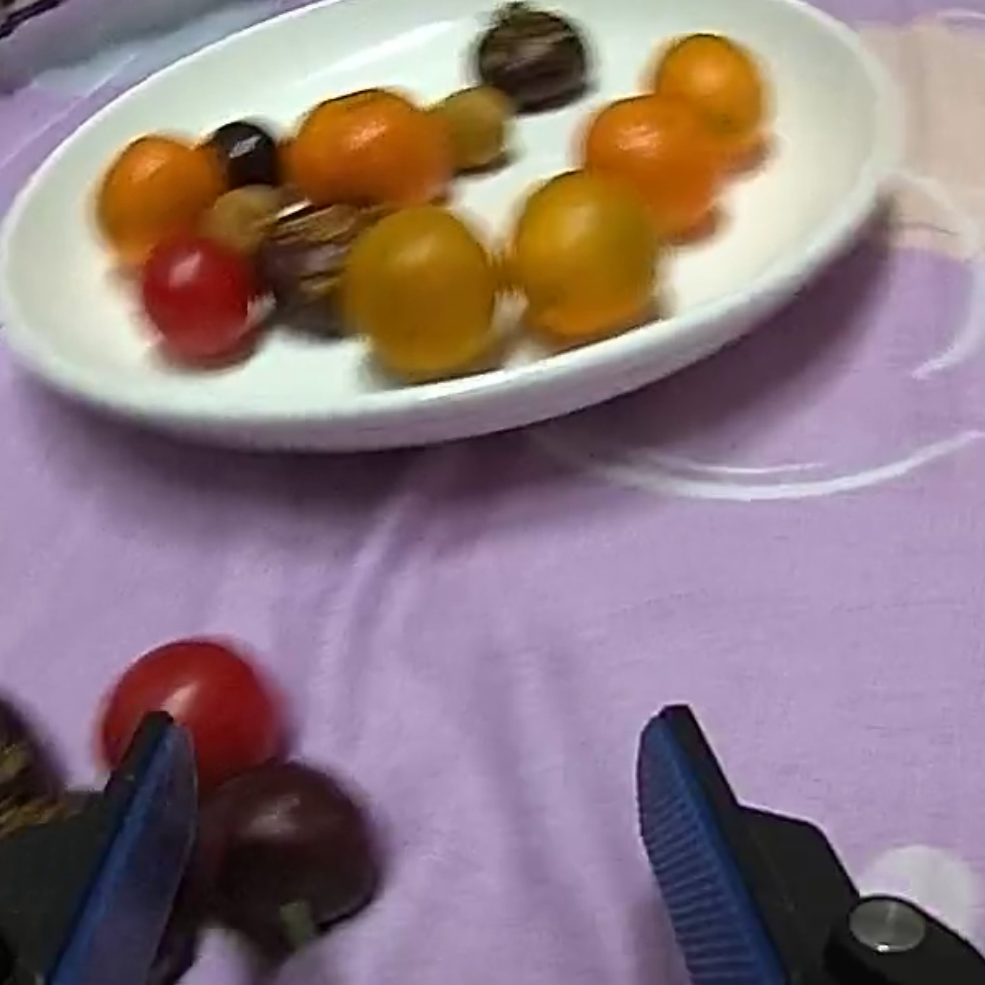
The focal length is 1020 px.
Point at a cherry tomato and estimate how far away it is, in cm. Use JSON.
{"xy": [203, 302], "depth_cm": 23.7}
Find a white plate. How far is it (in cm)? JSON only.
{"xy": [835, 109], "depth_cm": 25.2}
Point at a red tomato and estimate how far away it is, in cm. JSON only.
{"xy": [231, 711], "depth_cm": 16.1}
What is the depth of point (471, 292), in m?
0.21
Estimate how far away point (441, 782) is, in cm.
16.5
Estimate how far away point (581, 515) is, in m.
0.20
